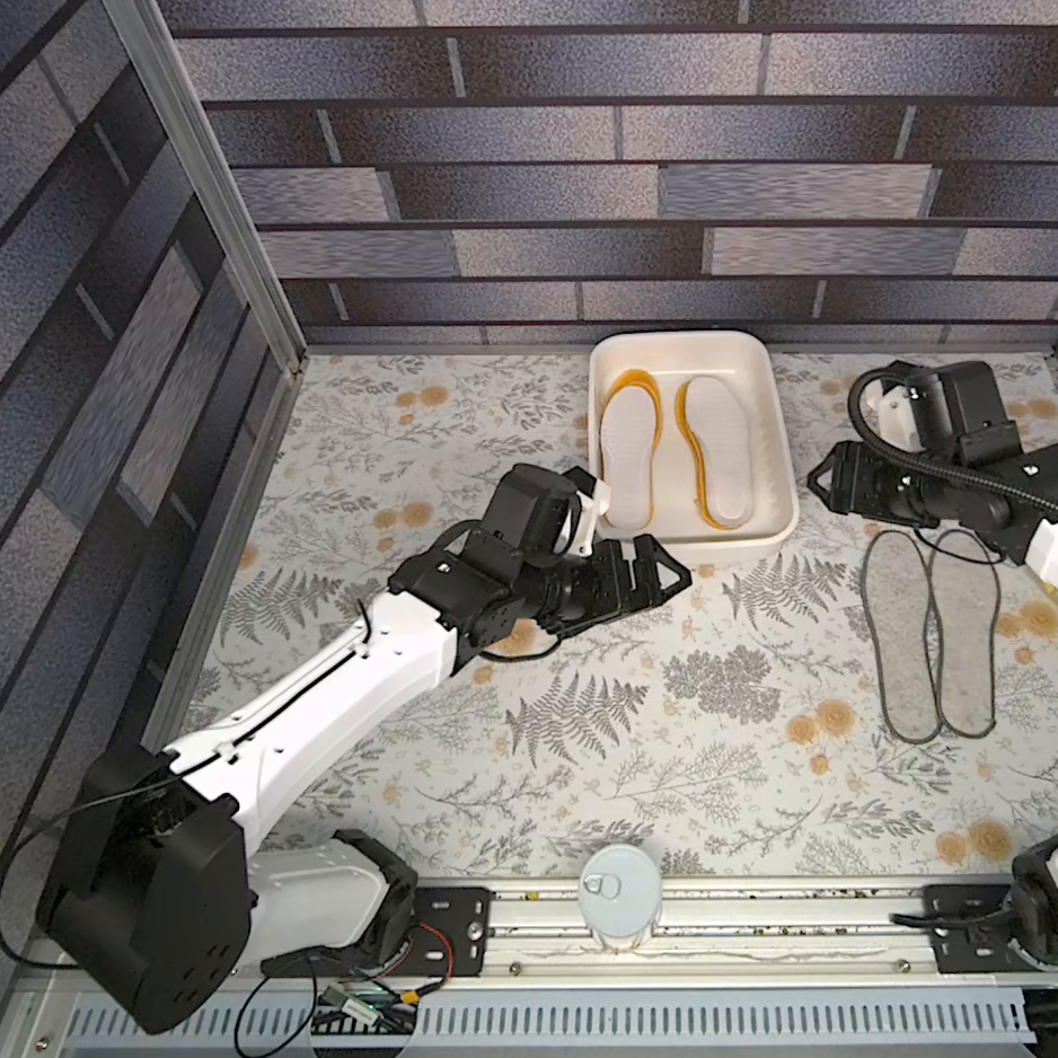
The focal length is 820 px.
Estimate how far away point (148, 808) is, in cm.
46.1
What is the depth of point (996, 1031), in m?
0.713
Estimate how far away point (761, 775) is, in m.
0.847
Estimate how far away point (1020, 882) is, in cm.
68.2
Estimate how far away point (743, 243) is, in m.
1.139
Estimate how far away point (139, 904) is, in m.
0.412
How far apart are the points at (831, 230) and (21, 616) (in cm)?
100.6
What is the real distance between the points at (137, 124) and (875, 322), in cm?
99.2
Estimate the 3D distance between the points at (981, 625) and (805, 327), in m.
0.516
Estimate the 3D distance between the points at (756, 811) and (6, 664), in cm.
70.5
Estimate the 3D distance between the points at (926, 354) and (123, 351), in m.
1.053
